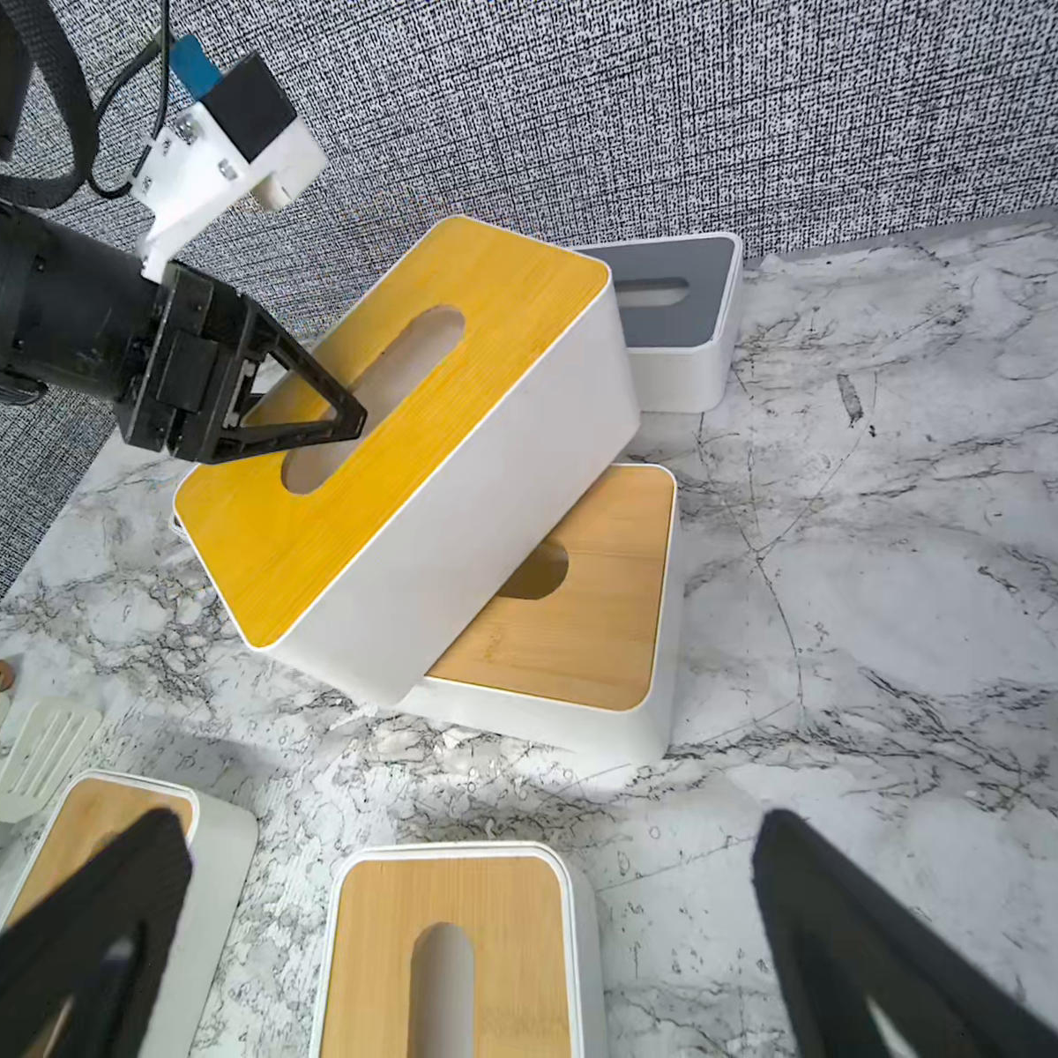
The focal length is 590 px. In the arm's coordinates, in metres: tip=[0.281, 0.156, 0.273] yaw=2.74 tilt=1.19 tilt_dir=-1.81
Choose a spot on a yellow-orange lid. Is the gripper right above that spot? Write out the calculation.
Yellow-orange lid: at (408, 439)
Spot straight below the gripper: (672, 979)
Offset right in the picture ≈ -0.052 m
Offset up in the picture ≈ 0.157 m
Picture right, in the arm's axes = (cos(yaw), sin(yaw)) = (cos(2.74), sin(2.74)) = (-0.920, 0.391)
Picture up, in the arm's axes = (-sin(yaw), cos(yaw)) = (-0.391, -0.920)
Move = offset right · picture right + offset up · picture up = -0.052 · (-0.920, 0.391) + 0.157 · (-0.391, -0.920) = (-0.014, -0.165) m
New position = tip + move = (0.281, 0.156) + (-0.014, -0.165) = (0.267, -0.009) m
Distance to move = √((-0.014)² + (-0.165)²) = 0.166 m
Lined up (within 0.02 m)? 0.166 ≥ 0.02, so no
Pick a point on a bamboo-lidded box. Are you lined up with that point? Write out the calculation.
Bamboo-lidded box: at (573, 604)
Spot straight below the gripper: (672, 979)
Offset right in the picture ≈ -0.010 m
Offset up in the picture ≈ 0.136 m
Picture right, in the arm's axes = (cos(yaw), sin(yaw)) = (cos(2.74), sin(2.74)) = (-0.920, 0.391)
Picture up, in the arm's axes = (-sin(yaw), cos(yaw)) = (-0.391, -0.920)
Move = offset right · picture right + offset up · picture up = -0.010 · (-0.920, 0.391) + 0.136 · (-0.391, -0.920) = (-0.044, -0.129) m
New position = tip + move = (0.281, 0.156) + (-0.044, -0.129) = (0.237, 0.027) m
Distance to move = √((-0.044)² + (-0.129)²) = 0.136 m
Lined up (within 0.02 m)? 0.136 ≥ 0.02, so no
